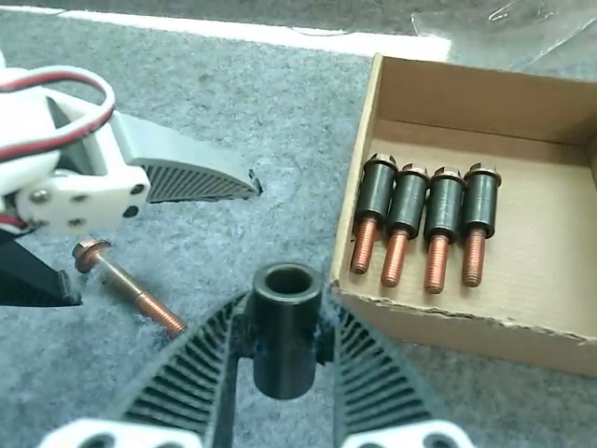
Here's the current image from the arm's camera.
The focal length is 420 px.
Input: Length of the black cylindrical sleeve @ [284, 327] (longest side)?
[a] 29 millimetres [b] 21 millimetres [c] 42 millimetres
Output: c
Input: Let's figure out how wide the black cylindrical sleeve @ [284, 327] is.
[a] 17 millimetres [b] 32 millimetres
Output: a
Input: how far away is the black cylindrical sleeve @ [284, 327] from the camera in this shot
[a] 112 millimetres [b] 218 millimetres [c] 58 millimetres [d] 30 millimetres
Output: a
